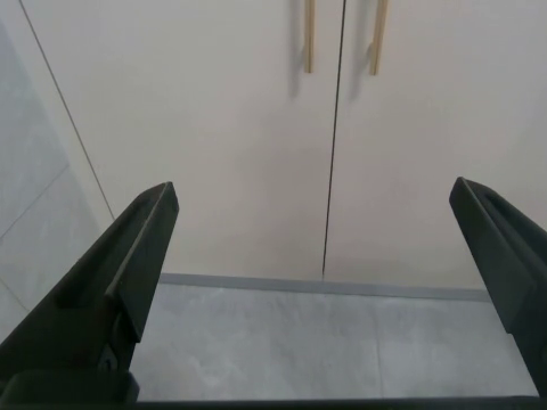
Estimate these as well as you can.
> If I'm looking through this camera, how far away is point (41, 281)? Answer in cm. Tell me briefly.
Around 55.9 cm.
> I'd like to know the distance between point (215, 114) and point (429, 313). Answer in cm. Tell me briefly.
Around 61.1 cm.
> Along the viewing direction, how far away is point (496, 107)? Answer in cm. Tell me briefly.
46.1 cm, roughly.
> Along the viewing direction, how far away is point (206, 350)? Answer in cm. Answer in a sentence.
It's roughly 75.7 cm from the lens.
> In three-dimensional space, how far apart are point (329, 162) and point (155, 329)? Answer in cm. Answer in a sentence.
I get 53.3 cm.
> How far from the camera would you say point (215, 114) is? Answer in cm. Tell me briefly.
51.7 cm or so.
